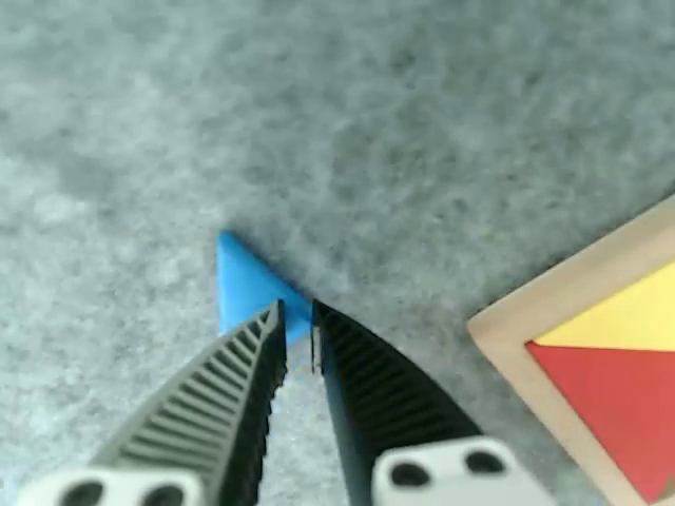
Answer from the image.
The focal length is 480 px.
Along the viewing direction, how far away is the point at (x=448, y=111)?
Roughly 105 millimeters from the viewpoint.
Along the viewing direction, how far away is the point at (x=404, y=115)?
Roughly 105 millimeters from the viewpoint.
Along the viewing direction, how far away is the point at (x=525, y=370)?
Roughly 134 millimeters from the viewpoint.
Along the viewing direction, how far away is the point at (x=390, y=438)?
Roughly 85 millimeters from the viewpoint.
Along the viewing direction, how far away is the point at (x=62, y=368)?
Roughly 133 millimeters from the viewpoint.
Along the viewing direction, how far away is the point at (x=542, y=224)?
Roughly 121 millimeters from the viewpoint.
